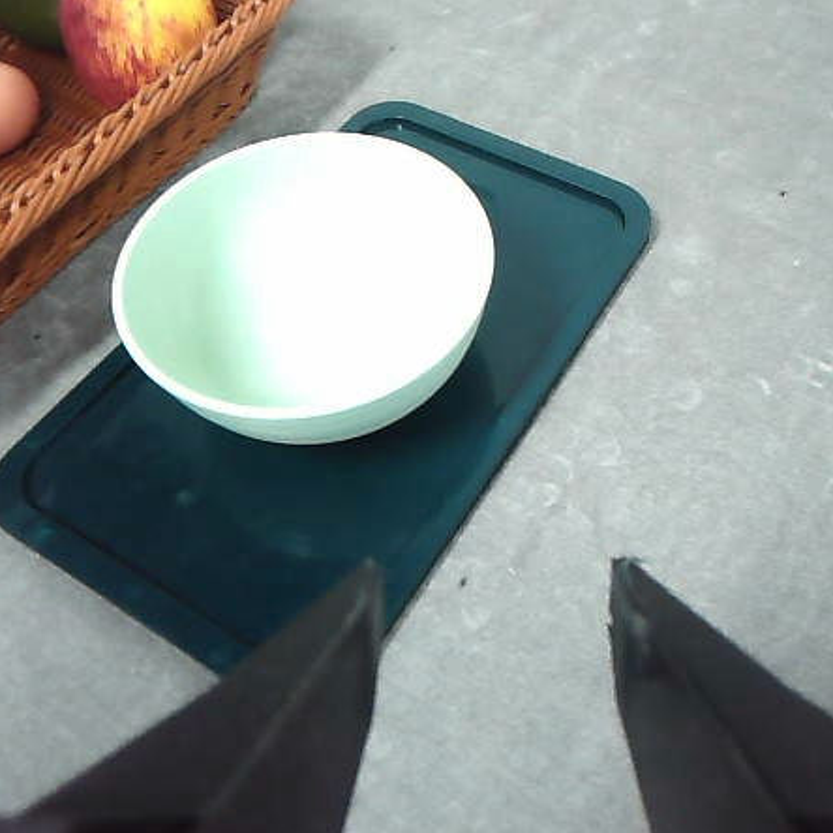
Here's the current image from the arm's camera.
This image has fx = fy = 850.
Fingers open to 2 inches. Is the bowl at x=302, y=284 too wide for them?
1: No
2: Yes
2
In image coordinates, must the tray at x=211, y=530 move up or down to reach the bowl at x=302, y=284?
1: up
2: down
1
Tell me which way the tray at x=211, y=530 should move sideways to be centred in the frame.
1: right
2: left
1
